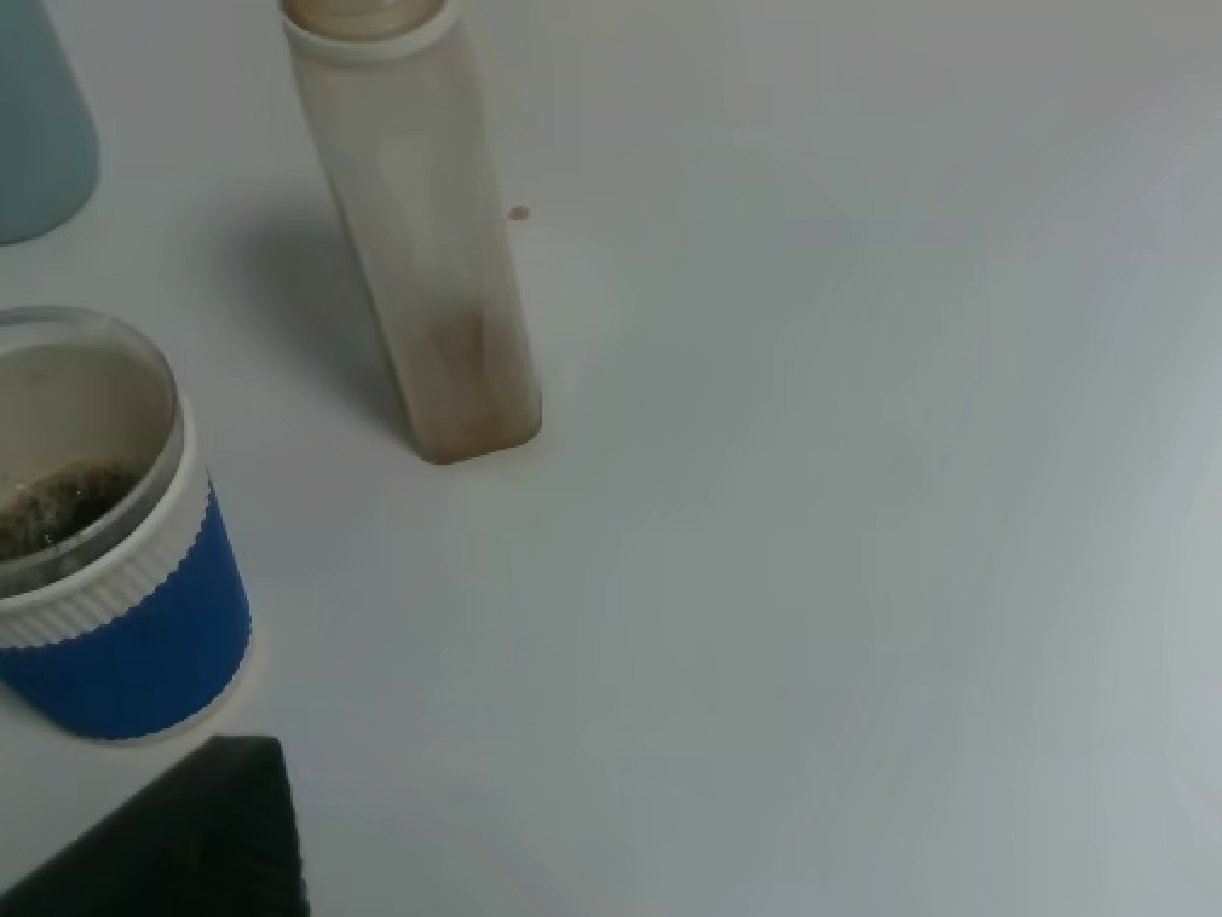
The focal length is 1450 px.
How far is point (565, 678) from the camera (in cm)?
40.0
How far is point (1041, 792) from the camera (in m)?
0.382
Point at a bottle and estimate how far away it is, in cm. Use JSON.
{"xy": [405, 189], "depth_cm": 36.1}
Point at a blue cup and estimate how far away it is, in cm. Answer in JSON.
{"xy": [98, 545], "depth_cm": 32.3}
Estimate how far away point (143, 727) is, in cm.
37.6
